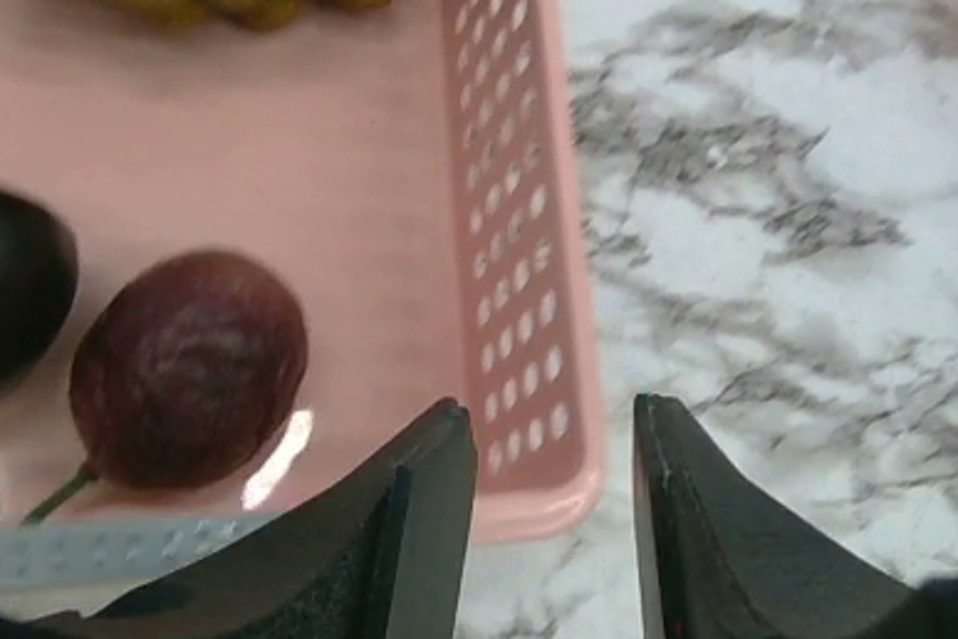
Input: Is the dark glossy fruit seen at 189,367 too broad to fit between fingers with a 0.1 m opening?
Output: No.
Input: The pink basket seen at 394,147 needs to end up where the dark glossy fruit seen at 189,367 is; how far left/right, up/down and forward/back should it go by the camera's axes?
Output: Left by 0.029 m, down by 0.067 m, back by 0.097 m.
